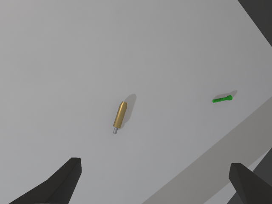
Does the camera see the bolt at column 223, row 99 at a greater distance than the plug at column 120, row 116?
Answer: yes
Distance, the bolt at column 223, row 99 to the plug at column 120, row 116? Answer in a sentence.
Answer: The segment joining the bolt at column 223, row 99 and the plug at column 120, row 116 has a length of 18.7 centimeters.
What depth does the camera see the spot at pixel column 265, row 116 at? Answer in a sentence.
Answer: The distance from the camera to the spot at pixel column 265, row 116 is 35.1 centimeters.
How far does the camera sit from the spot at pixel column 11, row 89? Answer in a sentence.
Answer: The distance from the camera to the spot at pixel column 11, row 89 is 25.4 centimeters.
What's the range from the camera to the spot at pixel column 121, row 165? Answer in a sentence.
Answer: The distance between the lens and the spot at pixel column 121, row 165 is 29.3 centimeters.
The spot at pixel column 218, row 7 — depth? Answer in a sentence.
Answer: The camera sees the spot at pixel column 218, row 7 at a depth of 32.0 centimeters.
